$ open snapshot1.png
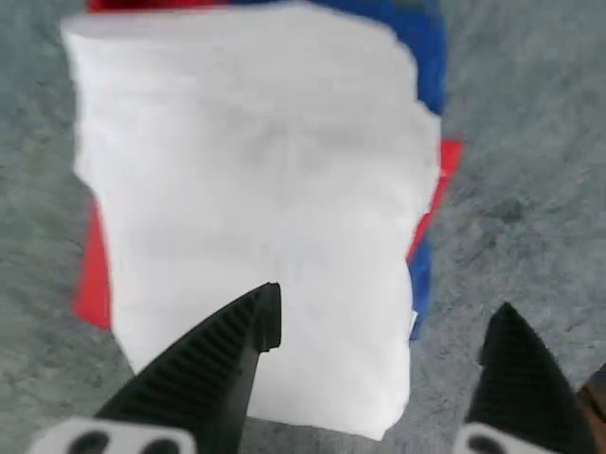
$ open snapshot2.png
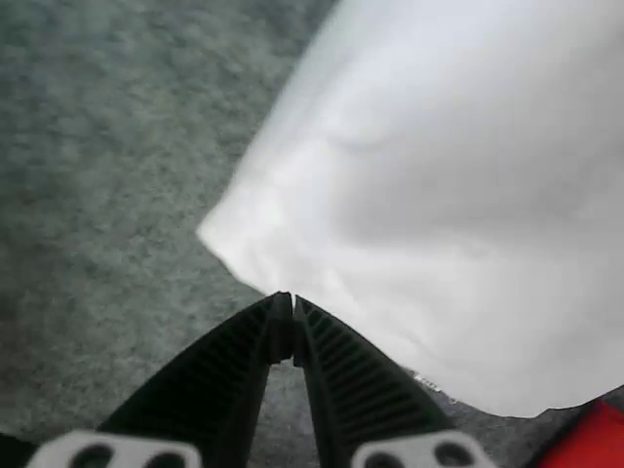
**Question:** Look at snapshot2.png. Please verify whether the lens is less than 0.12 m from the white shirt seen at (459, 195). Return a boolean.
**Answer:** False

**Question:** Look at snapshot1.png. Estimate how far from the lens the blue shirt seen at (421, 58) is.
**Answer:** About 0.197 m

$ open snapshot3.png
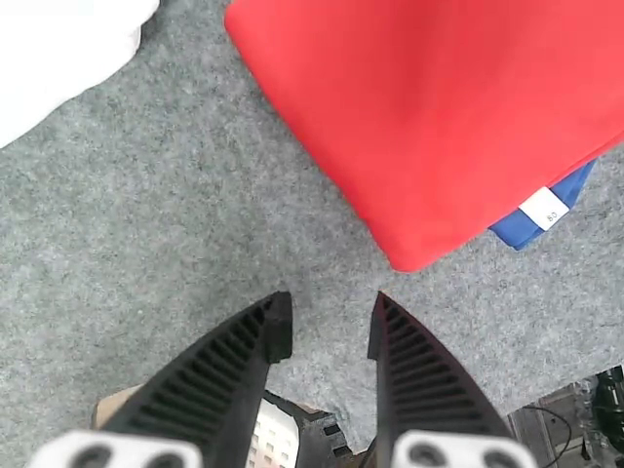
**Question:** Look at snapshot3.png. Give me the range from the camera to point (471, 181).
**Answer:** About 0.198 m

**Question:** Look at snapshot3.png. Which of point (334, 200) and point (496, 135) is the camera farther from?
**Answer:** Point (334, 200)

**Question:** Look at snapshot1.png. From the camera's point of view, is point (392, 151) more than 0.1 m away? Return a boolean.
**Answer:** True

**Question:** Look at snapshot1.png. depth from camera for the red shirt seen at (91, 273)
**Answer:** About 0.213 m

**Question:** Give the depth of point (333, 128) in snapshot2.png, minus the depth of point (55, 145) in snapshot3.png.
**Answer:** -0.067 m

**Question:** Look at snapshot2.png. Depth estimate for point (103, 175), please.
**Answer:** About 0.166 m

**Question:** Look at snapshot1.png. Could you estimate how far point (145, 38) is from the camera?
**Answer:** About 0.172 m

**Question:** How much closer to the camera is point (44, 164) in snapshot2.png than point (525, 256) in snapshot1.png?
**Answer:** 0.065 m

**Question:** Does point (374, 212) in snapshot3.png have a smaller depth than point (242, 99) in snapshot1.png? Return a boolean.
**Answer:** False

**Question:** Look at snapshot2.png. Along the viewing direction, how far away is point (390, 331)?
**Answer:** About 0.197 m

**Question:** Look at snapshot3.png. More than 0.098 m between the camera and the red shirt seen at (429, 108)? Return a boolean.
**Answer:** True

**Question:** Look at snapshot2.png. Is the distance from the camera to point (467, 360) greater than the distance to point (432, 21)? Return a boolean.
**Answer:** True

